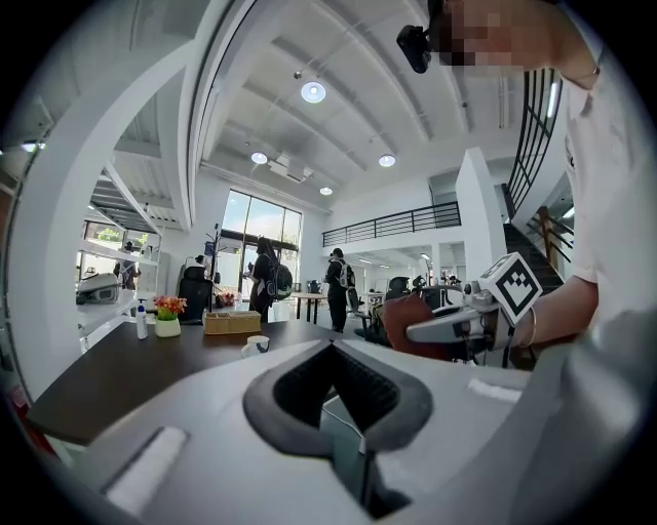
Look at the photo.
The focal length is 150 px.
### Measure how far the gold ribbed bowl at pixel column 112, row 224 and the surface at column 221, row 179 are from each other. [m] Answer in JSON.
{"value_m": null}

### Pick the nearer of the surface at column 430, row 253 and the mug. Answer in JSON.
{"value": "mug"}

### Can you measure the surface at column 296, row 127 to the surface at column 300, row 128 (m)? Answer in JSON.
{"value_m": 0.14}

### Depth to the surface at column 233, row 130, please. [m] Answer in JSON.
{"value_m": 3.73}

